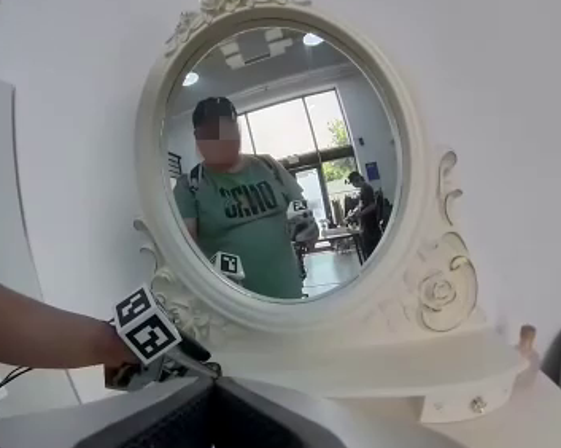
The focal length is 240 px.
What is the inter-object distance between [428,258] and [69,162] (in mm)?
877

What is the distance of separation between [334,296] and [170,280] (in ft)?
1.077

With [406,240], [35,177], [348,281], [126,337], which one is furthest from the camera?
[35,177]

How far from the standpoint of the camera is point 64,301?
540 millimetres

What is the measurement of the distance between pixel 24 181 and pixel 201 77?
0.744m

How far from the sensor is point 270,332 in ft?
1.434

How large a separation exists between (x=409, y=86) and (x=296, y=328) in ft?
1.532

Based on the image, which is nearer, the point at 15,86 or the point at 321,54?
the point at 321,54

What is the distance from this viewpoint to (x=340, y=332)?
1.416 ft

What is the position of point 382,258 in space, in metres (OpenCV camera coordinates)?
(0.175, 0.054, 0.414)

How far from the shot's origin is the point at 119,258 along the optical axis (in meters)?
0.492

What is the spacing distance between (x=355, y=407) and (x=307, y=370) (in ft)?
0.401

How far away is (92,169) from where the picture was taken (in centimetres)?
49.6

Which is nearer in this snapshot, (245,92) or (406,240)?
(406,240)

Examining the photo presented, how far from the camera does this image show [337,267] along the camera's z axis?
462 mm

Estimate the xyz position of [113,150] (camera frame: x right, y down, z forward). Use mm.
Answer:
(-385, -194, 483)

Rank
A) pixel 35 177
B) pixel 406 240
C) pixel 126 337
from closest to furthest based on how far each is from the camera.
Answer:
pixel 126 337 → pixel 406 240 → pixel 35 177

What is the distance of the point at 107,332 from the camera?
9.83 inches

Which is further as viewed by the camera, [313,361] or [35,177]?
[35,177]

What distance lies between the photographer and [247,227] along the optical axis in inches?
18.67

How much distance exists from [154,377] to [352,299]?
35.5cm

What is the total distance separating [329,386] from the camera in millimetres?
333

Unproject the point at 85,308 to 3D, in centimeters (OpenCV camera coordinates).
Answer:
(-56.9, 24.2, 52.4)
